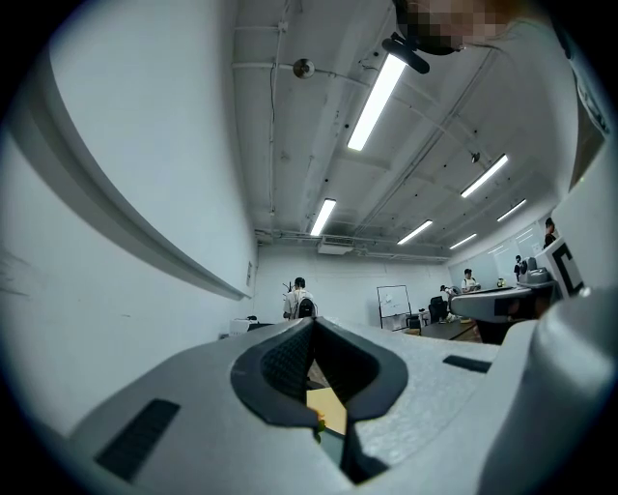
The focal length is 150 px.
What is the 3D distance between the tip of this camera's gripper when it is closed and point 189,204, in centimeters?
128.9

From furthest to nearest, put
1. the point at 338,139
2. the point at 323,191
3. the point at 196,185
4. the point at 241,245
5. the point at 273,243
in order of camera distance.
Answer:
the point at 273,243 → the point at 323,191 → the point at 241,245 → the point at 338,139 → the point at 196,185

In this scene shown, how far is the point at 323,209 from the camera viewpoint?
2602mm

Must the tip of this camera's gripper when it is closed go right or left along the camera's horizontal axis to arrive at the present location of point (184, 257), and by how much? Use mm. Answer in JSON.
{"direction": "left", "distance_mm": 1021}

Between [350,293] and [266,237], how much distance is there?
9.828 ft

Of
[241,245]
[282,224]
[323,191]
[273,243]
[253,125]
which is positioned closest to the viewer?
[253,125]

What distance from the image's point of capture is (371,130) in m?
1.33

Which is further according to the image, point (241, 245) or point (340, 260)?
point (340, 260)

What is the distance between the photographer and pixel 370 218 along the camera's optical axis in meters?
3.70

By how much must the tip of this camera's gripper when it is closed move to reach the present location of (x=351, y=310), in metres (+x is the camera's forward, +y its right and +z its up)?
(3.979, 1.224, -1.869)

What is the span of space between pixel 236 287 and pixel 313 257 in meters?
2.66

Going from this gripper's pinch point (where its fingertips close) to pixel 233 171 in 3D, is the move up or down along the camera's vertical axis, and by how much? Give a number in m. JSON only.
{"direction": "up", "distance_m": 1.055}

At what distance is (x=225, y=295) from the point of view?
2125 millimetres

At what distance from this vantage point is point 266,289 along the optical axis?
388.1cm

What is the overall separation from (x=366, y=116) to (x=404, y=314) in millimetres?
5154

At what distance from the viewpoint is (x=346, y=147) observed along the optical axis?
2123 mm

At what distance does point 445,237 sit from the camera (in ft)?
17.64

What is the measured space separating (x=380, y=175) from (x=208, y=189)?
116.29 inches

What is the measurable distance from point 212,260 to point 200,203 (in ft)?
2.04

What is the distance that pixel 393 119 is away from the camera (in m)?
1.63

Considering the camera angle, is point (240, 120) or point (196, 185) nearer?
point (196, 185)

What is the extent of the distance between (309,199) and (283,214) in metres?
0.84

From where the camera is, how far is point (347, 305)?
4.14m

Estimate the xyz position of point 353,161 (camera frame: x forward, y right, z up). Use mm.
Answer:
(2365, 793, 1519)

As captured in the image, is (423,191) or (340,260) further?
(340,260)

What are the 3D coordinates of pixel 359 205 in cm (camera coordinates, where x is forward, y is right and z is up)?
(344.2, 123.2, 101.2)

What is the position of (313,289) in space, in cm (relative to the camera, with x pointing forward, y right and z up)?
(414.1, 10.6, -124.7)
